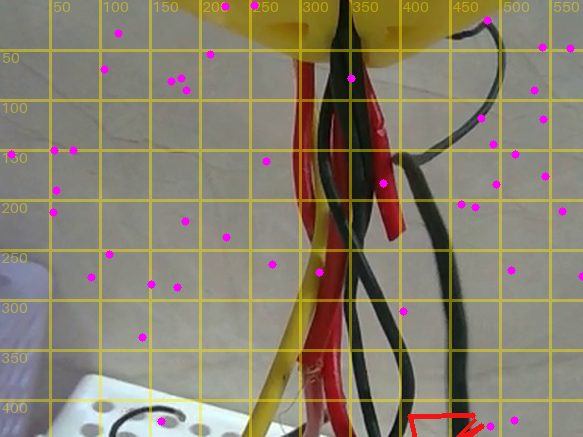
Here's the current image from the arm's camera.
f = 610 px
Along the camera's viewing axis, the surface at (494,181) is 24.1 centimetres out.
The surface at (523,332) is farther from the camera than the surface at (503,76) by 4.6 centimetres.
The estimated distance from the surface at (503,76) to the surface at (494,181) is 4.2 centimetres.
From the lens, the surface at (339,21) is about 7.8 centimetres away.
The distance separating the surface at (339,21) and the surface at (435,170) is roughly 17.0 centimetres.
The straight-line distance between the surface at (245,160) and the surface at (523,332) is 14.8 centimetres.
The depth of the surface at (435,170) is 24.0 centimetres.
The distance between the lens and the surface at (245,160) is 24.4 centimetres.
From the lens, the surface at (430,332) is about 27.2 centimetres away.
